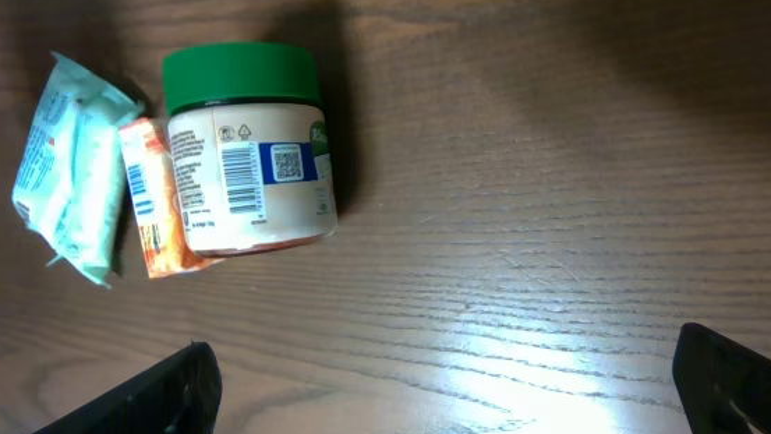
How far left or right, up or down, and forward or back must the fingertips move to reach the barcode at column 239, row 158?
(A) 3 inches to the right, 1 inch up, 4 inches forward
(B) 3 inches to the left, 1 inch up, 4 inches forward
B

